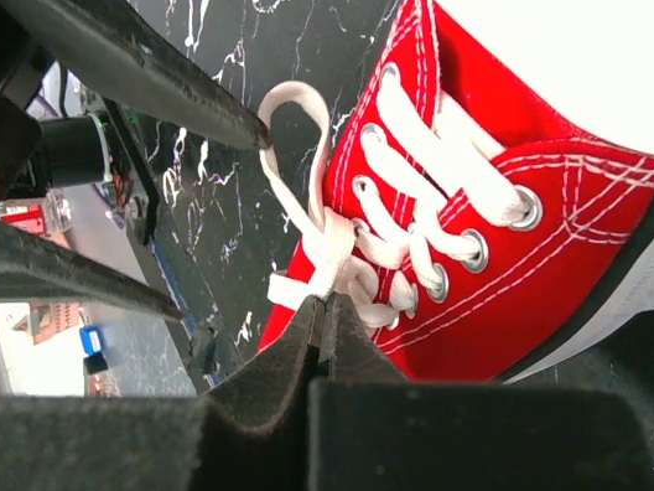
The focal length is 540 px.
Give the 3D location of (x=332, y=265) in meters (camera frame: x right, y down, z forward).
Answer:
(0.002, 0.006, 0.153)

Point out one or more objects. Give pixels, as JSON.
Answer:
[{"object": "white laces", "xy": [330, 237]}]

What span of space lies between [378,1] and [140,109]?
0.295 feet

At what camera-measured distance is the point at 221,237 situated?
1.148 ft

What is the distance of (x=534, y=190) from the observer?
10.3cm

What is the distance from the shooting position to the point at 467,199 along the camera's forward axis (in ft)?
0.386

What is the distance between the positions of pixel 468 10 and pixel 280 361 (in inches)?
3.05

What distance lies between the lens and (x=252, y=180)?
0.298m

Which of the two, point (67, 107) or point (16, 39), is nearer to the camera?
point (16, 39)

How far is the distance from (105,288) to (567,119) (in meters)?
0.110

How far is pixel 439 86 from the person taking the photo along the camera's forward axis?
0.120 m

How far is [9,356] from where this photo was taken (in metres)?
2.252

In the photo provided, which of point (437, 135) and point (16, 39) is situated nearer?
point (437, 135)

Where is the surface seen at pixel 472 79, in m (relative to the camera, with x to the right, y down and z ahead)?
(0.031, -0.036, 0.114)

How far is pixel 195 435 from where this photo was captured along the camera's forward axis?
3.6 cm

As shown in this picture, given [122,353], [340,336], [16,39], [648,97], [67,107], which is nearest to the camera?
[648,97]

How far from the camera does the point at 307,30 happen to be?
22.6 cm
